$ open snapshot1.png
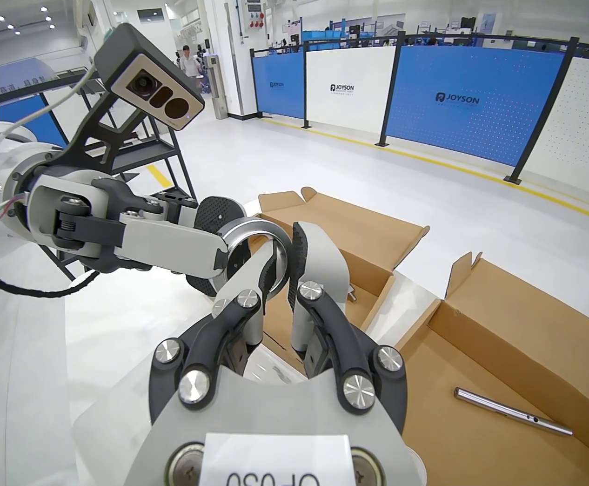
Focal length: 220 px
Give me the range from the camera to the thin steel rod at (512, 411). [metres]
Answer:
0.28
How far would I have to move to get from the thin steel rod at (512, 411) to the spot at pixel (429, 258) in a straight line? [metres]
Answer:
1.27
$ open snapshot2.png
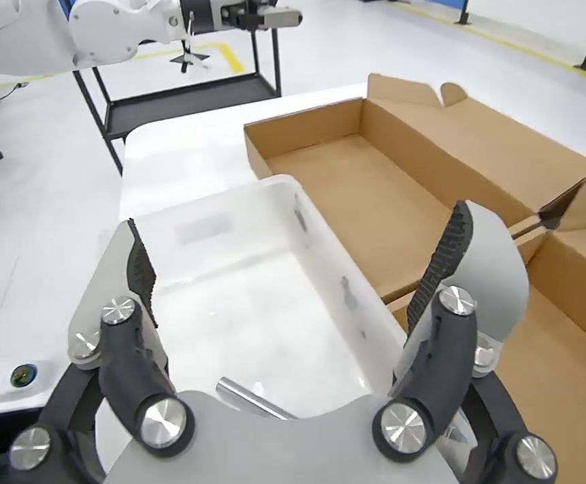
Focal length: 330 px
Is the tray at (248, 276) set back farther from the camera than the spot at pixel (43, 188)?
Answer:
nope
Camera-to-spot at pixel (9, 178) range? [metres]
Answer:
1.70
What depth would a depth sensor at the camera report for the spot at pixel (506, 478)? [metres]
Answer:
0.07
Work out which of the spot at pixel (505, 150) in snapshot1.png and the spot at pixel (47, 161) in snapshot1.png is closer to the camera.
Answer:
spot at pixel (47, 161) in snapshot1.png
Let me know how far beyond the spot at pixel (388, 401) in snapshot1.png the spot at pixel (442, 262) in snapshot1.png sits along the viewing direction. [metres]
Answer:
1.33
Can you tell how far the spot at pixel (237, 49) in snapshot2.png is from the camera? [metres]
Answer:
2.61
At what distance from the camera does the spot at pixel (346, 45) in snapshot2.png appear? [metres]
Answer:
2.67
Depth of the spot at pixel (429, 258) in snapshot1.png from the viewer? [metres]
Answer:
1.42
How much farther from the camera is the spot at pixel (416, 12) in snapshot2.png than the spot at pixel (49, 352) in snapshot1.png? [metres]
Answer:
2.26
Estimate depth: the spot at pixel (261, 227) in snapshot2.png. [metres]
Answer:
0.42
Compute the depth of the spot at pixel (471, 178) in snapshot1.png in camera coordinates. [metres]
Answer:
2.14
